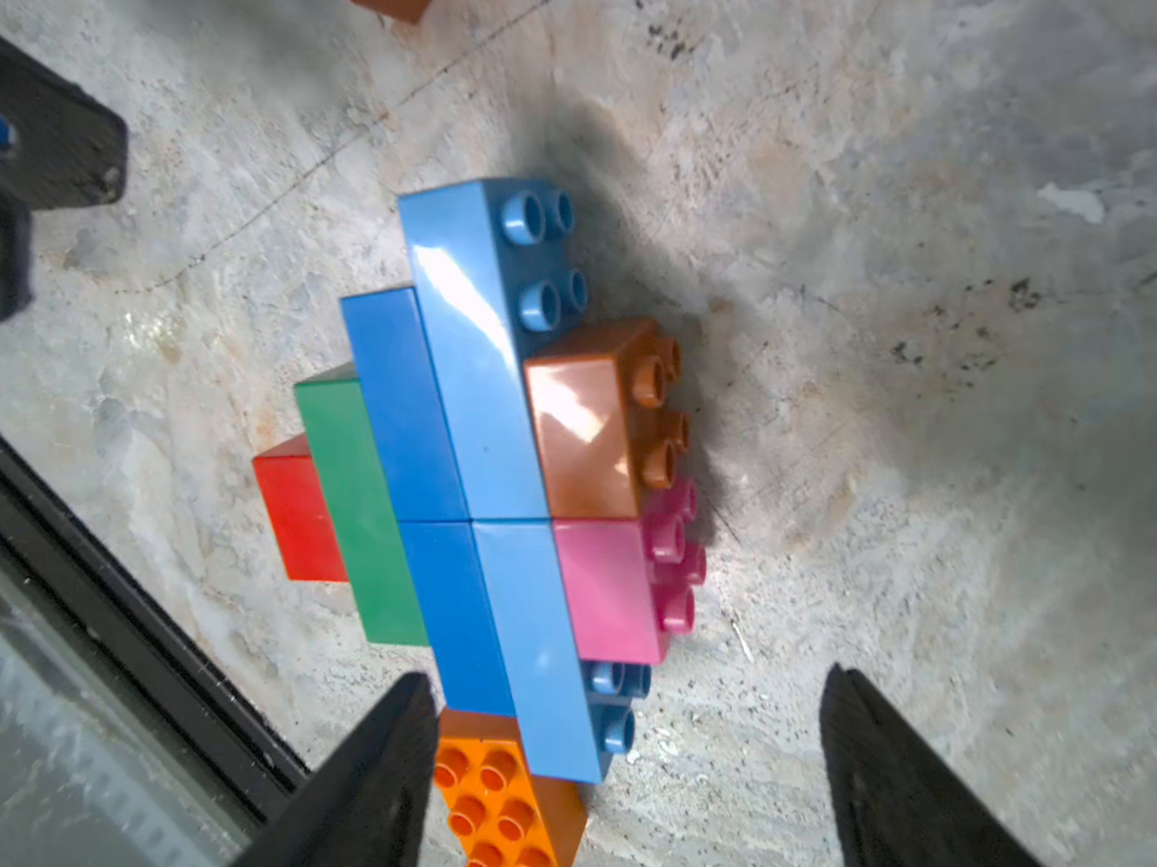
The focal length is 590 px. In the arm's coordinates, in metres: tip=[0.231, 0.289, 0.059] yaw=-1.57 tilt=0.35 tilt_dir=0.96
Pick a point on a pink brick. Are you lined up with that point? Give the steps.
Pink brick: pixel (632, 566)
Where the gripper would land: (649, 609)
Gap right in the picture ≈ -0.004 m
Gap up in the picture ≈ 0.008 m
Picture right, in the arm's axes = (cos(yaw), sin(yaw)) = (cos(-1.57), sin(-1.57)) = (0.001, -1.000)
Picture up, in the arm's axes = (-sin(yaw), cos(yaw)) = (1.000, 0.001)
Move = gap right × picture right + gap up × picture up = -0.004 × (0.001, -1.000) + 0.008 × (1.000, 0.001) = (0.008, 0.004) m
Target = tip + move = (0.231, 0.289) + (0.008, 0.004) = (0.239, 0.293) m
Length of the move = √(0.008² + 0.004²) = 0.009 m
Lined up (within 0.02 m)? 0.009 < 0.02, so yes
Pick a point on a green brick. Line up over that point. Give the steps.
Green brick: pixel (331, 396)
Where the gripper would land: (649, 609)
Gap right in the picture ≈ -0.072 m
Gap up in the picture ≈ 0.034 m
Picture right, in the arm's axes = (cos(yaw), sin(yaw)) = (cos(-1.57), sin(-1.57)) = (0.001, -1.000)
Picture up, in the arm's axes = (-sin(yaw), cos(yaw)) = (1.000, 0.001)
Move = gap right × picture right + gap up × picture up = -0.072 × (0.001, -1.000) + 0.034 × (1.000, 0.001) = (0.034, 0.072) m
Target = tip + move = (0.231, 0.289) + (0.034, 0.072) = (0.265, 0.361) m
Length of the move = √(0.034² + 0.072²) = 0.080 m
Lined up to begin with (within 0.02 m)? 0.080 ≥ 0.02, so no
